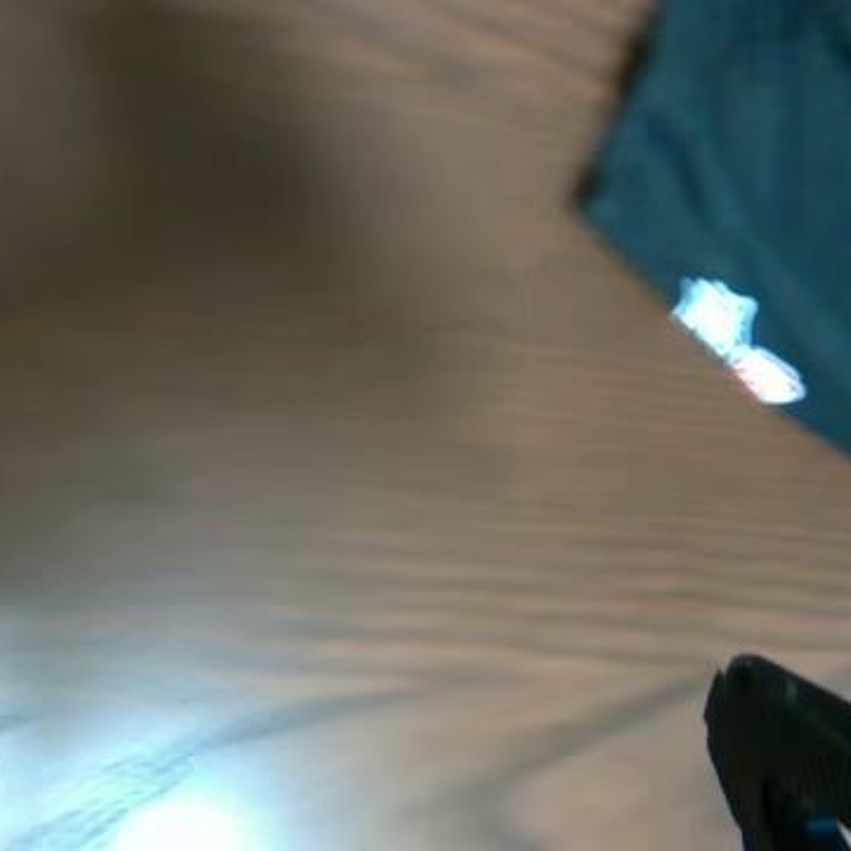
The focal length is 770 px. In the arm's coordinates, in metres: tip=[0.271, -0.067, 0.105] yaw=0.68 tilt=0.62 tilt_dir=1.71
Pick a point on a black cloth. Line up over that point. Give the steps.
Black cloth: pixel (847, 180)
Spot straight below the gripper: (197, 578)
Error right in the image ≈ 0.239 m
Error up in the image ≈ 0.141 m
Image right, in the arm's axes = (cos(yaw), sin(yaw)) = (cos(0.68), sin(0.68)) = (0.778, 0.629)
Image up, in the arm's axes = (-sin(yaw), cos(yaw)) = (-0.629, 0.778)
Move = error right × image right + error up × image up = 0.239 × (0.778, 0.629) + 0.141 × (-0.629, 0.778) = (0.097, 0.260) m
Goal = tip + move = (0.271, -0.067) + (0.097, 0.260) = (0.368, 0.193) m
Distance to move = √(0.097² + 0.260²) = 0.278 m
Lined up already (within 0.02 m)? 0.278 ≥ 0.02, so no
